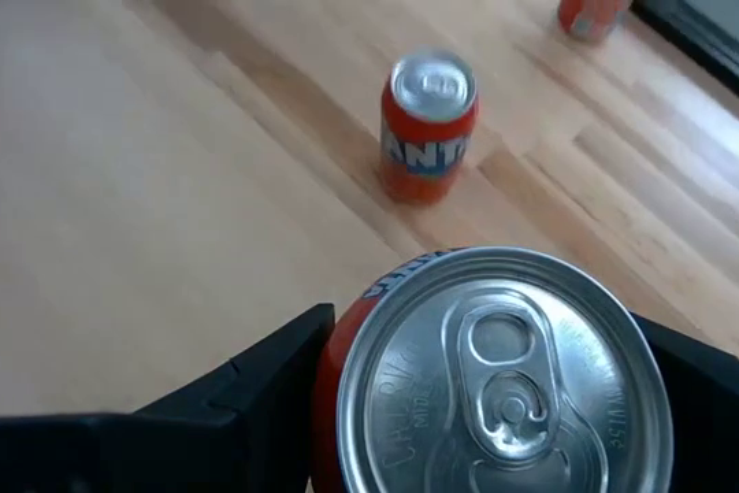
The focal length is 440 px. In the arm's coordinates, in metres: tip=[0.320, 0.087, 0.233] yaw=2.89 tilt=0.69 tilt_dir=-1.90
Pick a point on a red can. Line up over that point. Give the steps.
Red can: at (497, 370)
Where the gripper would land: (479, 322)
Offset right in the image ≈ -0.004 m
Offset up in the image ≈ -0.013 m
Image right, in the arm's axes = (cos(yaw), sin(yaw)) = (cos(2.89), sin(2.89)) = (-0.969, 0.249)
Image up, in the arm's axes = (-sin(yaw), cos(yaw)) = (-0.249, -0.969)
Move = offset right × image right + offset up × image up = -0.004 × (-0.969, 0.249) + (-0.013) × (-0.249, -0.969) = (0.007, 0.012) m
Goal = tip + move = (0.320, 0.087) + (0.007, 0.012) = (0.327, 0.099) m
Length of the move = √(0.007² + 0.012²) = 0.014 m
Lined up before moving (within 0.02 m)? 0.014 < 0.02, so yes
